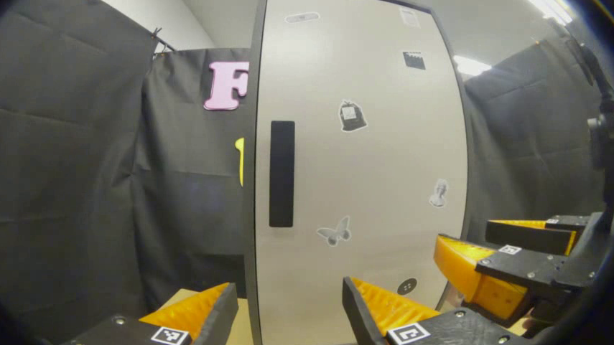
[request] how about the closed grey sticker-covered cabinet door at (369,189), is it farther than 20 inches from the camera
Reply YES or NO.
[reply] NO
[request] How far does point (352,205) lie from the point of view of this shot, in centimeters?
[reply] 32.4 centimeters
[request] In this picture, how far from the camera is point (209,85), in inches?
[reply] 34.1 inches
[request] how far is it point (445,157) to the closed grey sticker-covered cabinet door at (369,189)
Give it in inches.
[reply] 6.4 inches
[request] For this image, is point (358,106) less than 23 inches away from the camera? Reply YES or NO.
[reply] YES
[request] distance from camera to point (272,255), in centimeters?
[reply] 30.8 centimeters
